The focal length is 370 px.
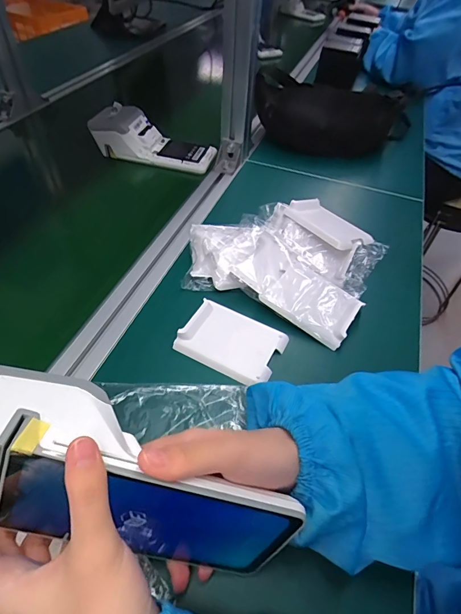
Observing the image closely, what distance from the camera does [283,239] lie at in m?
0.45

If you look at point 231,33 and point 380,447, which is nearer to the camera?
point 380,447

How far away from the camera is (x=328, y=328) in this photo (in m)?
0.38

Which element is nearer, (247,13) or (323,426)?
(323,426)

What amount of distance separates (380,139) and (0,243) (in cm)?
112.7

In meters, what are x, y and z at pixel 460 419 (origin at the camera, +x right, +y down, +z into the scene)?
(0.172, 0.084, 0.274)

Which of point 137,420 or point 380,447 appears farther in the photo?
point 137,420

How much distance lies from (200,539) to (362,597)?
11.7 centimetres

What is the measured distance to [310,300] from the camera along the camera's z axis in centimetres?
39.2

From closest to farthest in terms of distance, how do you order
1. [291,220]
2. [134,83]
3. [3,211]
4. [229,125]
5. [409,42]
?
[291,220], [229,125], [409,42], [3,211], [134,83]

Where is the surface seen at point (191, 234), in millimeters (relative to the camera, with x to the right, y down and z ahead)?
(-49, -92, 464)

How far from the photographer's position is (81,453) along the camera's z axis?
17.5 cm

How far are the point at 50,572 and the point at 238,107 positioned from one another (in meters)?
0.61

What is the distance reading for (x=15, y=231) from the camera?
1125mm

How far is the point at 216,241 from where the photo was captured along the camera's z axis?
17.55 inches

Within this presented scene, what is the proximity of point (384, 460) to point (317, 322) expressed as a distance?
168mm

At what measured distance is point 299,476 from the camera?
0.742 ft

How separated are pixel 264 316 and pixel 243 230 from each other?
0.12m

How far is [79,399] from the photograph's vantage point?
0.696ft

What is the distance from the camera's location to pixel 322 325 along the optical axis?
15.12 inches

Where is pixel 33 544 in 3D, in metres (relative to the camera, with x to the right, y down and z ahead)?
(-0.119, 0.144, 0.222)

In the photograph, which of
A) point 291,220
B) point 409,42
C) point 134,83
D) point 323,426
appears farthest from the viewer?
point 134,83

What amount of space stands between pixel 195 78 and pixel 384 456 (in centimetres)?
190.5
